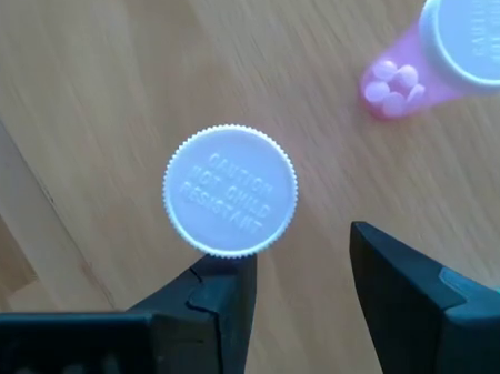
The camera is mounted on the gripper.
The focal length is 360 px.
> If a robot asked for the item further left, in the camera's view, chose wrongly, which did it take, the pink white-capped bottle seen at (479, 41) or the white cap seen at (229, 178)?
The pink white-capped bottle.
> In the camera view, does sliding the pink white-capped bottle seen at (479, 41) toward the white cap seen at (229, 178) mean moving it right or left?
Left.
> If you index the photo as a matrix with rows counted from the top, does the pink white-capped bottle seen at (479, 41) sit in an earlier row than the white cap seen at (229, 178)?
Yes.
